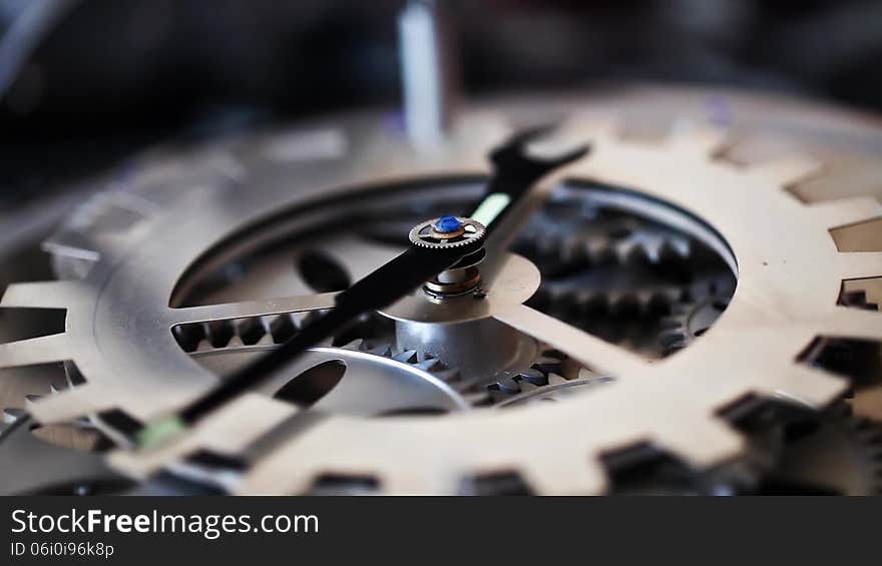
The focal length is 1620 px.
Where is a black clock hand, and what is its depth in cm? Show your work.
Location: (384, 278)
Endpoints: (140, 444), (585, 149)
Apparent span = √((585 - 140)² + (444 - 149)²) = 534 px
Actual span ≈ 2.8 cm
Depth = focal length × actual span / apparent span = 1620 × 2.8 / 534 = 8.5 cm
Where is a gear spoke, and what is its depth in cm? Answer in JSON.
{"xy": [251, 309], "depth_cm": 8.8}
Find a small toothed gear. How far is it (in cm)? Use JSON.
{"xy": [449, 238], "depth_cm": 8.8}
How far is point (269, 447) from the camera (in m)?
0.075
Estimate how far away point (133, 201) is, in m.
0.103
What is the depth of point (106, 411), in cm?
7.8
